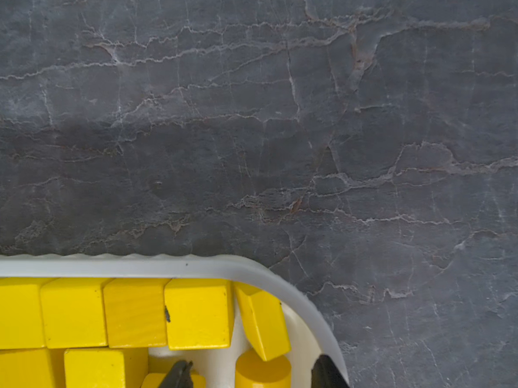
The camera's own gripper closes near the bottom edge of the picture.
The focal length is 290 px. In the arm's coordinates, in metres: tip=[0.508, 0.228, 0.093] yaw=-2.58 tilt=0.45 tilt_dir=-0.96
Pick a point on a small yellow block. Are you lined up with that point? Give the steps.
Small yellow block: at (198, 298)
Spot straight below the gripper: (252, 325)
Error right in the image ~ -0.026 m
Error up in the image ~ 0.013 m
Image right, in the arm's axes = (cos(yaw), sin(yaw)) = (cos(-2.58), sin(-2.58)) = (-0.846, -0.533)
Image up, in the arm's axes = (-sin(yaw), cos(yaw)) = (0.533, -0.846)
Move = error right * image right + error up * image up = -0.026 * (-0.846, -0.533) + 0.013 * (0.533, -0.846) = (0.029, 0.003) m
New position = tip + move = (0.508, 0.228) + (0.029, 0.003) = (0.537, 0.231) m
Distance to move = sqrt(0.029**2 + 0.003**2) = 0.029 m
Lined up (within 0.02 m)? 0.029 >= 0.02, so no
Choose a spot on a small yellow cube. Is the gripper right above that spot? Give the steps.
Small yellow cube: at (71, 297)
Spot straight below the gripper: (252, 325)
Error right in the image ~ -0.089 m
Error up in the image ~ 0.012 m
Image right, in the arm's axes = (cos(yaw), sin(yaw)) = (cos(-2.58), sin(-2.58)) = (-0.846, -0.533)
Image up, in the arm's axes = (-sin(yaw), cos(yaw)) = (0.533, -0.846)
Move = error right * image right + error up * image up = -0.089 * (-0.846, -0.533) + 0.012 * (0.533, -0.846) = (0.082, 0.037) m
New position = tip + move = (0.508, 0.228) + (0.082, 0.037) = (0.590, 0.265) m
Distance to move = sqrt(0.082**2 + 0.037**2) = 0.090 m
Lined up (within 0.02 m)? 0.090 >= 0.02, so no
